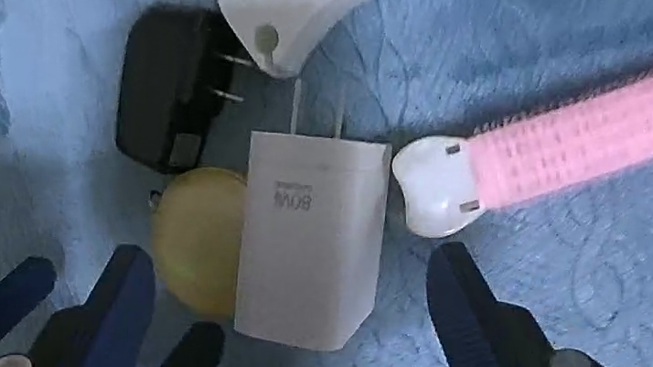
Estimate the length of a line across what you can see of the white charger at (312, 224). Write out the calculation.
Real span ≈ 5.2 cm
Edges: (299, 347), (322, 137)
Span in the image = √((322 − 299)² + (347 − 137)²) = 211 px
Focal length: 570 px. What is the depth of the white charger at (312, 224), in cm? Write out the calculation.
Distance from the camera = focal length × real span ÷ span in the image = 570 × 5.2 ÷ 211 = 14.0 cm
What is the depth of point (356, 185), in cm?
13.3
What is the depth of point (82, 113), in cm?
23.1
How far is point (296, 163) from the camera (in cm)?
13.5
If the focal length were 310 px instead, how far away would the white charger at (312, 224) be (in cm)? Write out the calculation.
Distance from the camera = focal length × real span ÷ span in the image = 310 × 5.2 ÷ 211 = 7.6 cm
